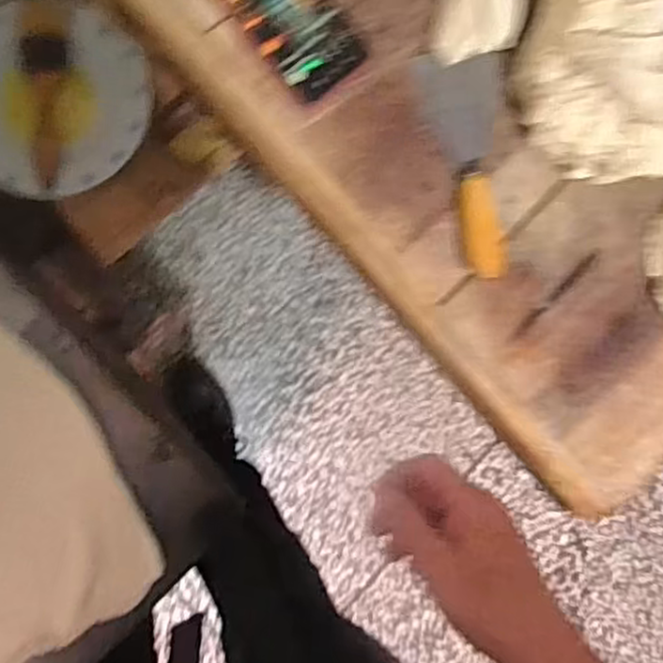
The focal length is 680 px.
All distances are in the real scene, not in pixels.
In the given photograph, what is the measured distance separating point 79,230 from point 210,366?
0.591 metres

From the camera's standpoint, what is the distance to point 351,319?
1.339 meters

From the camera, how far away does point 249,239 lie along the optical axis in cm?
125.3

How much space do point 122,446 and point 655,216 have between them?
49.4cm

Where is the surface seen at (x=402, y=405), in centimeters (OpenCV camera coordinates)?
(12.4, 12.8, 138.4)

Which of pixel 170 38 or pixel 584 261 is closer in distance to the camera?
pixel 170 38

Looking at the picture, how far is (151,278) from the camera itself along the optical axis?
1.204 metres

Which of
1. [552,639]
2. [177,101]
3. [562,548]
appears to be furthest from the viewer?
[562,548]

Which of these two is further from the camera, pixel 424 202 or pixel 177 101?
pixel 177 101

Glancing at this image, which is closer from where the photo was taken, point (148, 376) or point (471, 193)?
point (471, 193)

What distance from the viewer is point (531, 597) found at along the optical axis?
0.453m

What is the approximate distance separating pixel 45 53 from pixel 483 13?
43.0cm

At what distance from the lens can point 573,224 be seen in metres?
0.608

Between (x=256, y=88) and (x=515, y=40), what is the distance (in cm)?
20.6

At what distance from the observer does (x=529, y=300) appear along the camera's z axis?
0.598 metres

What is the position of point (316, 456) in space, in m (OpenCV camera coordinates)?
(-0.036, 0.224, 1.355)

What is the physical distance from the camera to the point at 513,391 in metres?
0.596

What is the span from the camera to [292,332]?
1.307 metres

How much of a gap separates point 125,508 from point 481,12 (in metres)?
0.497

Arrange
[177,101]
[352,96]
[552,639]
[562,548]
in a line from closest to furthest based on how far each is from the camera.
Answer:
1. [552,639]
2. [352,96]
3. [177,101]
4. [562,548]

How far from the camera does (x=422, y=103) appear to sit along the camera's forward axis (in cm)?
54.8

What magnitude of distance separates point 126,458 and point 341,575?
888 millimetres

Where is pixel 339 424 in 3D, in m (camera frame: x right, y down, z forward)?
(0.007, 0.164, 1.363)
